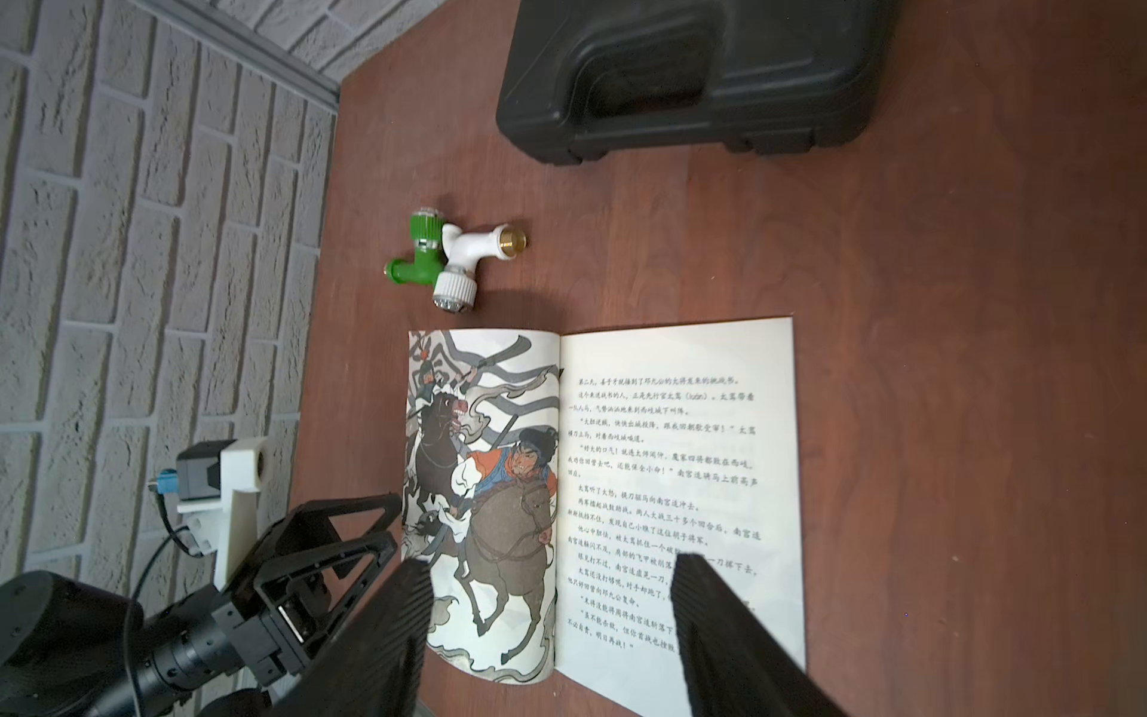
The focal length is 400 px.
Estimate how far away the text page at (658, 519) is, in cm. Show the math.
Actual span ≈ 16.3 cm
Opposite edges: (557, 523), (799, 515)
Span in the image = sqrt((799 - 557)^2 + (523 - 515)^2) = 242 px
Distance from the camera = focal length * actual span / span in the image = 400 * 16.3 / 242 = 26.9 cm
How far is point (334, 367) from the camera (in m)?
0.571
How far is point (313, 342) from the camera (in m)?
0.623
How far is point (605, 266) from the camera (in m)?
0.309
